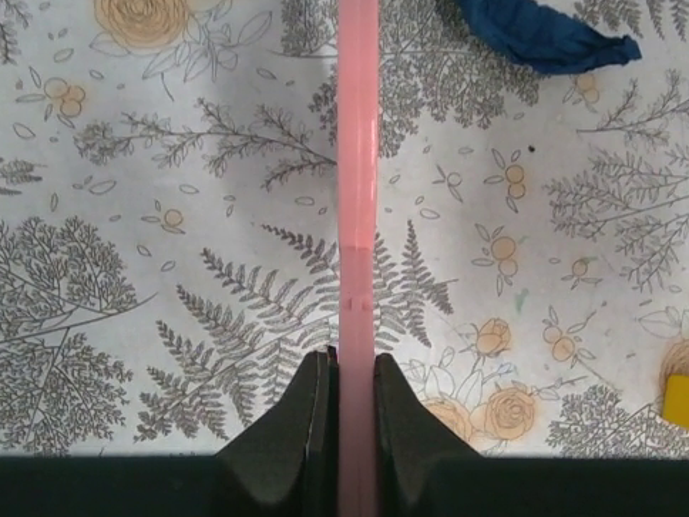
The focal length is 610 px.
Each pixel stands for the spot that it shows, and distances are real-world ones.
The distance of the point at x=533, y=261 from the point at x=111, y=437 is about 21 cm.
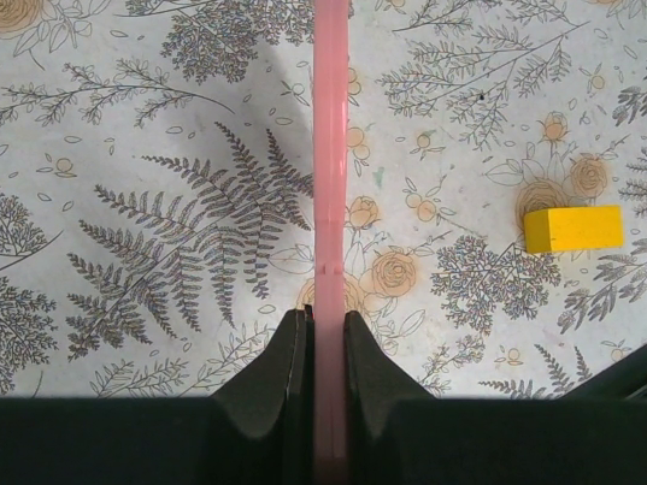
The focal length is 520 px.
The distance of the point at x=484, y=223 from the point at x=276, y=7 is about 18 cm.
